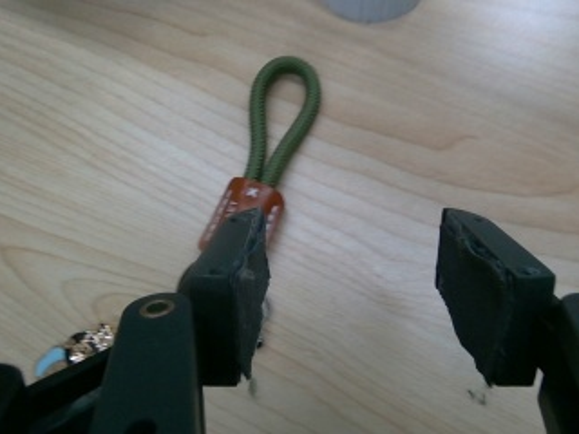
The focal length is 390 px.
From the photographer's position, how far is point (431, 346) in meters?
0.138

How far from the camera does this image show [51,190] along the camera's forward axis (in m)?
0.172

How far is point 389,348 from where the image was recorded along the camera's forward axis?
0.139 metres

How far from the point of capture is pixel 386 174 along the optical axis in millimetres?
162

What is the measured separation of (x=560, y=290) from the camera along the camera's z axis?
0.461 feet

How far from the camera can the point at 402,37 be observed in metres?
0.186

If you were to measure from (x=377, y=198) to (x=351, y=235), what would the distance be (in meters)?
0.020

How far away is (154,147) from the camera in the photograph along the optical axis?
0.576ft

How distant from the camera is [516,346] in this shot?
0.070 meters

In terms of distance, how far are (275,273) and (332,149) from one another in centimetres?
5.8

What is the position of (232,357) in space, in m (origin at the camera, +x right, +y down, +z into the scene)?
(-0.010, 0.026, 0.074)

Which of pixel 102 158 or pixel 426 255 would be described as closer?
pixel 426 255

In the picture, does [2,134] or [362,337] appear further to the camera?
[2,134]

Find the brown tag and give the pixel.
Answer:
[241, 207]

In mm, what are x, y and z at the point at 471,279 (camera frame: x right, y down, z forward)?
(39, 13, 81)

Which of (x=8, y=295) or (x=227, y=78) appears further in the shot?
(x=227, y=78)

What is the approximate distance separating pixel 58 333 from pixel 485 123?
191mm

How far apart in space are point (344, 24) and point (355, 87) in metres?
0.038
